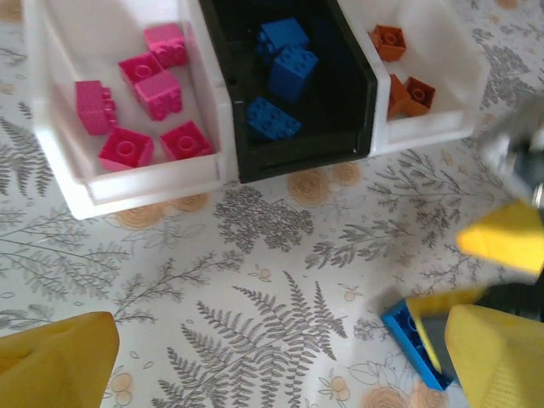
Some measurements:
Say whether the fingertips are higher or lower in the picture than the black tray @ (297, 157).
The fingertips are lower in the picture.

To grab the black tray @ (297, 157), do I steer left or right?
I'm going with right.

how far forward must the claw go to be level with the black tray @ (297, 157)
Around 0.192 metres to go.

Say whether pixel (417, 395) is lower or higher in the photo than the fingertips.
Pixel (417, 395) is lower in the photo.

